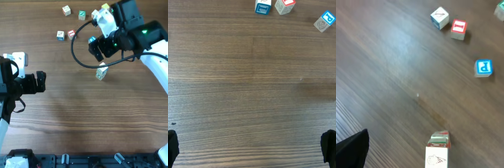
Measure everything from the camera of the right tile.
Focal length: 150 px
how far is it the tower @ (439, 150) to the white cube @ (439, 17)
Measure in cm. 27
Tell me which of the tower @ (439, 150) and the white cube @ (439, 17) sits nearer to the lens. tower
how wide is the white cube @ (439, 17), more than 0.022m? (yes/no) yes
